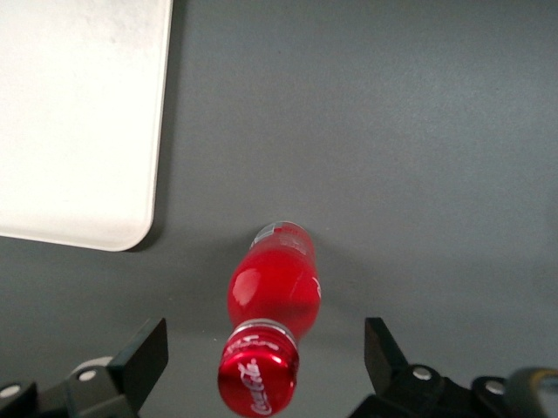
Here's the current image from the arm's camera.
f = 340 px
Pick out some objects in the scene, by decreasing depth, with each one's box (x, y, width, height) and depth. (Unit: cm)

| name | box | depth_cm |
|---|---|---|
| white tray | [0, 0, 172, 251] | 28.0 |
| red Coca-Cola bottle | [218, 222, 103, 195] | 15.8 |

